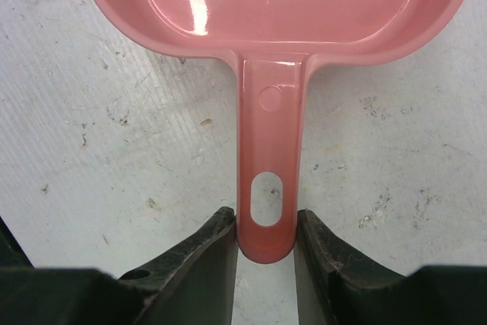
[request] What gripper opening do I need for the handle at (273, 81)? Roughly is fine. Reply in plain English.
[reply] Around 24 mm across.
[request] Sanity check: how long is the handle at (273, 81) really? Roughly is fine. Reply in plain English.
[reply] Probably 83 mm.
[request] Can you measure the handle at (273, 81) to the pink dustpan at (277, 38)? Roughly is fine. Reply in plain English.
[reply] It comes to 29 mm.
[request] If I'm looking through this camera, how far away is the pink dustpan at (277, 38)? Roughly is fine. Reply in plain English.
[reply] Approximately 134 mm.
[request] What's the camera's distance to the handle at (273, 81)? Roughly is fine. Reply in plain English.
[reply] Depth: 116 mm.
